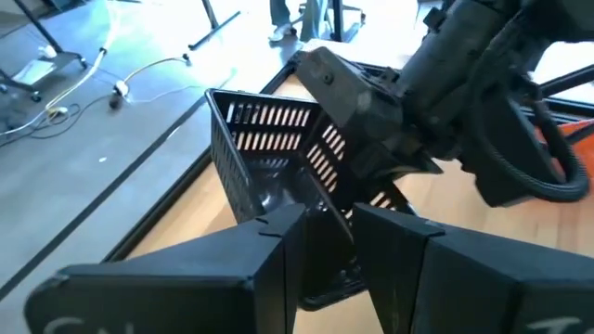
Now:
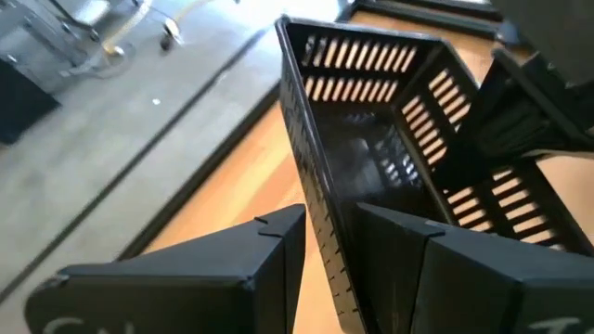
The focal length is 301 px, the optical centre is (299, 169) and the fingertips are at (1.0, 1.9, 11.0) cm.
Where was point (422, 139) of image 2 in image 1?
[323, 174]
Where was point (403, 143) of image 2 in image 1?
[309, 179]
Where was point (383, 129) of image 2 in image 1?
[294, 170]
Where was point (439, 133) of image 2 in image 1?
[333, 168]
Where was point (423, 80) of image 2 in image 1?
[318, 132]
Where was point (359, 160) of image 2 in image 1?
[279, 194]
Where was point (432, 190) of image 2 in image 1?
[334, 211]
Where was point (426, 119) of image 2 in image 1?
[323, 159]
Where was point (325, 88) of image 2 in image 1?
[245, 140]
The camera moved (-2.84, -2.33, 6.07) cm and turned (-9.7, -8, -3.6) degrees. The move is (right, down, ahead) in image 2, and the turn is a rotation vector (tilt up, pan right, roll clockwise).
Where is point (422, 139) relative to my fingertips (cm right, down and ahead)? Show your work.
Match in image 1: (323, 174)
Lens distortion: small
Corrected for the turn = (323, 174) rotated by (9.7, 8, 3.6) degrees = (368, 125)
Shift in x = 368 − 422 = -54 px
Pixels from centre = 368 − 299 = 69 px
Depth = (focal length × move right − pixels from centre × move ahead) ÷ shift = (301 × (-2.84) − 69 × 6.07) ÷ (-54) = (-854.84 − 418.83) ÷ (-54) = -1273.67 ÷ (-54) = 23.6 cm
Right of the camera = (x − centre x) × depth ÷ focal length = (422 − 299) × 23.6 ÷ 301 = 9.6 cm
Down from the camera = (y − centre y) × depth ÷ focal length = (139 − 169) × 23.6 ÷ 301 = -2.4 cm
From the fingertips = (right, down, depth) − fingertips = (9.6, -2.4, 23.6) − (1.0, 1.9, 11.0) = (8.6, -4.3, 12.6) cm
Is that point where the fingertips would close? no
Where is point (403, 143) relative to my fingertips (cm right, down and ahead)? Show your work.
Match in image 1: (309, 179)
Lens distortion: small
Corrected for the turn = (309, 179) rotated by (9.7, 8, 3.6) degrees = (353, 129)
Shift in x = 353 − 403 = -50 px
Pixels from centre = 353 − 299 = 54 px
Depth = (focal length × move right − pixels from centre × move ahead) ÷ shift = (301 × (-2.84) − 54 × 6.07) ÷ (-50) = (-854.84 − 327.78) ÷ (-50) = -1182.62 ÷ (-50) = 23.7 cm
Right of the camera = (x − centre x) × depth ÷ focal length = (403 − 299) × 23.7 ÷ 301 = 8.2 cm
Down from the camera = (y − centre y) × depth ÷ focal length = (143 − 169) × 23.7 ÷ 301 = -2.0 cm
From the fingertips = (right, down, depth) − fingertips = (8.2, -2.0, 23.7) − (1.0, 1.9, 11.0) = (7.2, -3.9, 12.7) cm
Is that point where the fingertips would close? no
